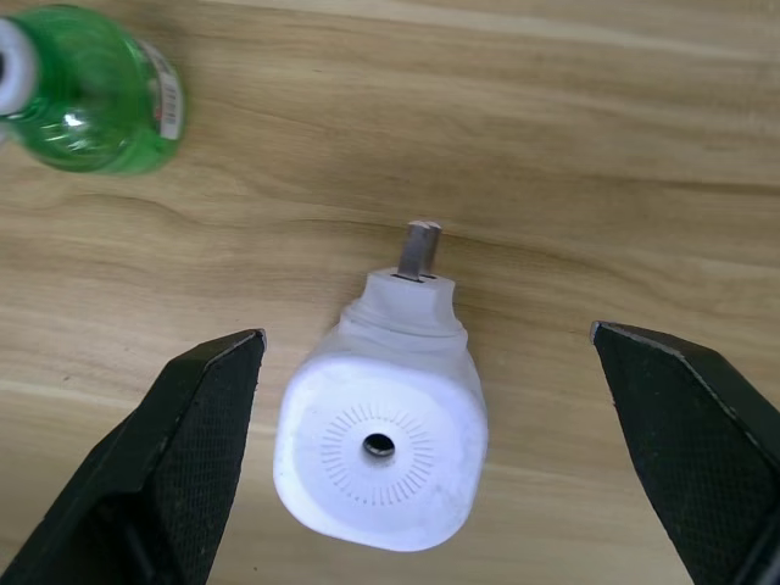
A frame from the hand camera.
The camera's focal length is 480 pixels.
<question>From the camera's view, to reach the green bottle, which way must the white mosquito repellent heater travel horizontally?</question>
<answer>left</answer>
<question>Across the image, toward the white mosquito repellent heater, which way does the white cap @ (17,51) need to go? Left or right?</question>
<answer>right</answer>
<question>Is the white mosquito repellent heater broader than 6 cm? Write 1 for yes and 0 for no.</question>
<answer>0</answer>
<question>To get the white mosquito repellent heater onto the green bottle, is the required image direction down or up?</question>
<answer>up</answer>
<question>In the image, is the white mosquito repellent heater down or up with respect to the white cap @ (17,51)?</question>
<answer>down</answer>
